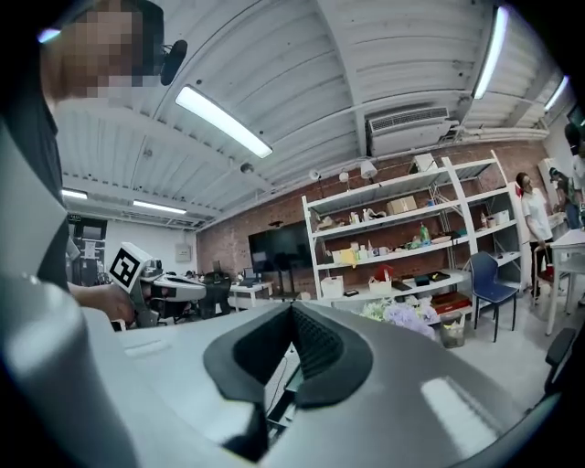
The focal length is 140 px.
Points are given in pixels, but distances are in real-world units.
the spot at pixel (x=310, y=117) ↔ the spot at pixel (x=351, y=171) distance - 1.2 m
the spot at pixel (x=412, y=186) ↔ the spot at pixel (x=344, y=246) distance - 1.4 m
the spot at pixel (x=184, y=179) ↔ the spot at pixel (x=228, y=274) distance - 2.5 m
nearer of the spot at pixel (x=412, y=186) and the spot at pixel (x=351, y=171) - the spot at pixel (x=412, y=186)
camera range gap the spot at pixel (x=228, y=274) over the spot at pixel (x=310, y=117) - 1.9 m
the spot at pixel (x=265, y=111) camera range - 1.3 m
depth to the spot at pixel (x=344, y=246) - 2.1 m
